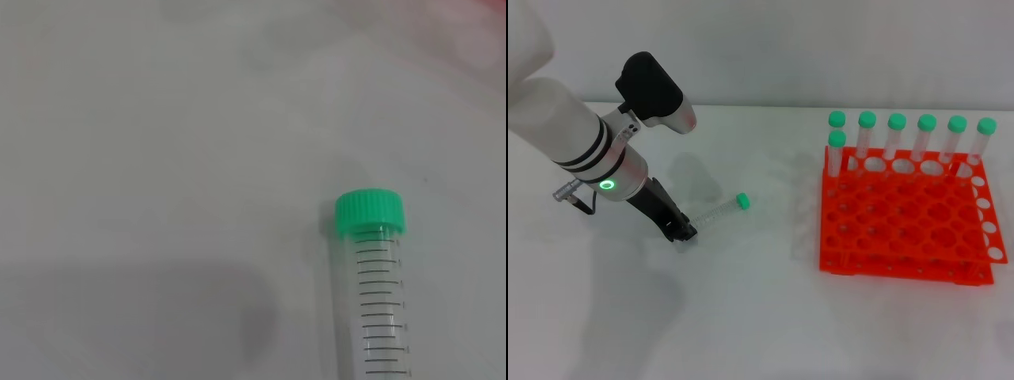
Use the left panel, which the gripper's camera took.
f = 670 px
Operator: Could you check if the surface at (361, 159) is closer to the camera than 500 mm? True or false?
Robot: true
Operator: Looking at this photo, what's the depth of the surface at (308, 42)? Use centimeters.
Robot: 25.1 cm
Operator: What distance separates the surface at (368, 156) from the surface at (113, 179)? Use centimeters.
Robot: 8.9 cm
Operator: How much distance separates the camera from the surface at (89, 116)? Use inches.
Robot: 9.3 in
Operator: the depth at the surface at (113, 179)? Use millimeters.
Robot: 228 mm
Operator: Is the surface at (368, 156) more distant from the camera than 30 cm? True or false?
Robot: false
